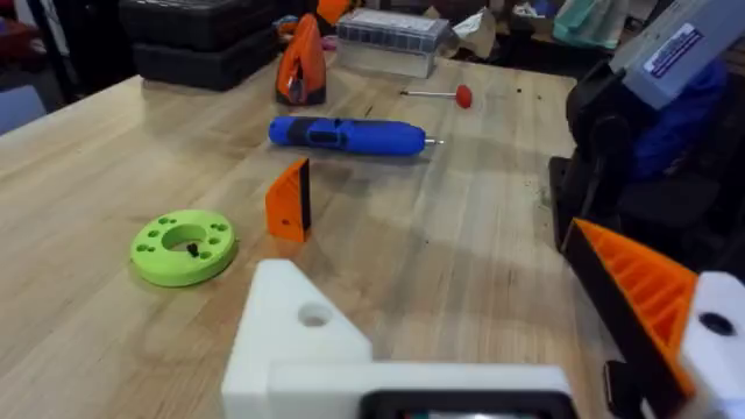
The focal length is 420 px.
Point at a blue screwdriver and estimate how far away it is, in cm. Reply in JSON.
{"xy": [355, 135], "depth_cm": 54.0}
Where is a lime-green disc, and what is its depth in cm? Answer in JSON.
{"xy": [175, 263], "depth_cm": 35.9}
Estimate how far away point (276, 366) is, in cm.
10.5
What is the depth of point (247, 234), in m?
0.425
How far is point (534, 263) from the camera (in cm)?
41.6
